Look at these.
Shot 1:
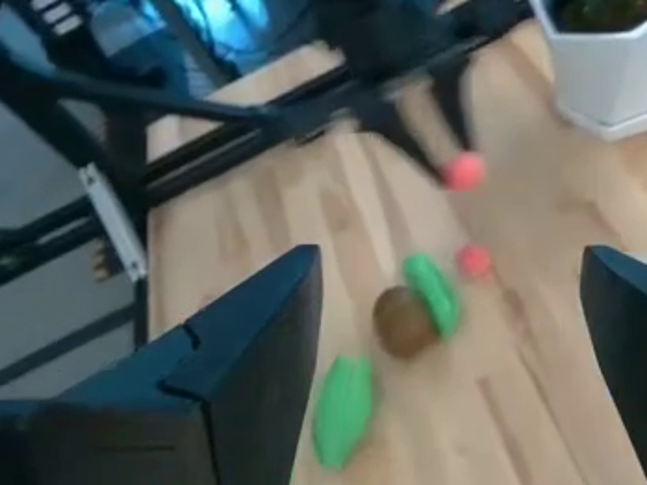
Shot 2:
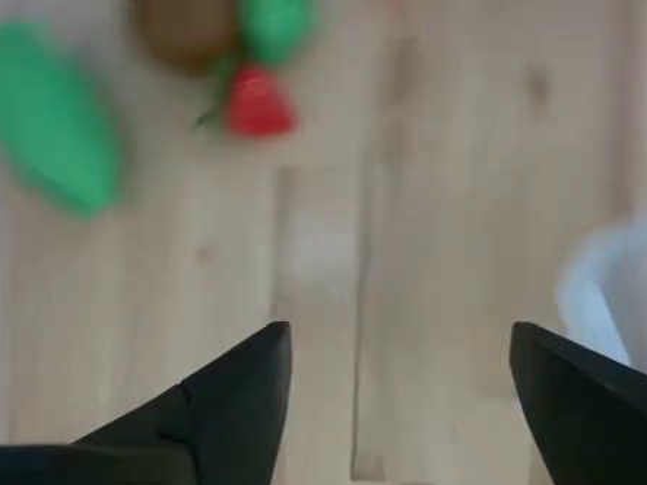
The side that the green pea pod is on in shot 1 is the right.
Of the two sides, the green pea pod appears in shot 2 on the left.
